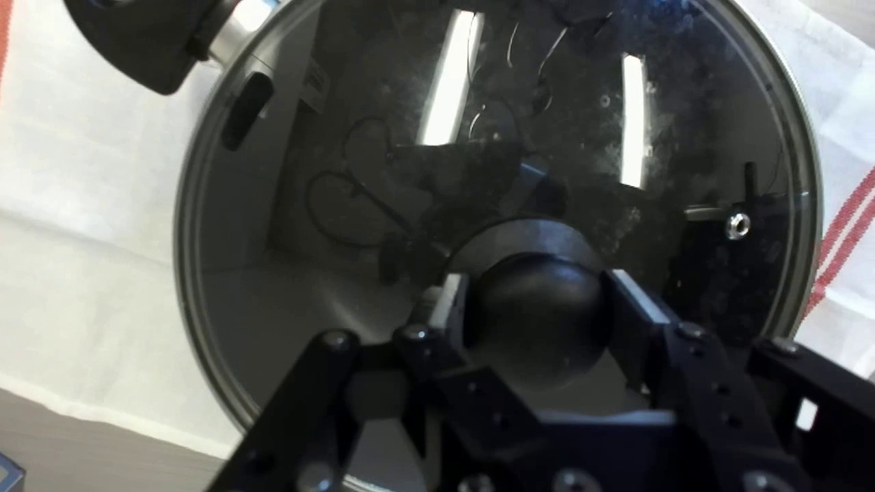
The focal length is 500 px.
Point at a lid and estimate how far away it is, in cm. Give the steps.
Position in the image: (418, 120)
Edges: (178, 227), (807, 125)
Size in pixels = sqrt((807 - 178)**2 + (227 - 125)**2) = 637 px
Real size ~ 23.6 cm
Depth = focal length * real size / size in pixels = 500 * 23.6 / 637 = 18.5 cm
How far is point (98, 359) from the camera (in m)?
0.320
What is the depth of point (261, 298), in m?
0.196
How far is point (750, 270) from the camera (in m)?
0.197
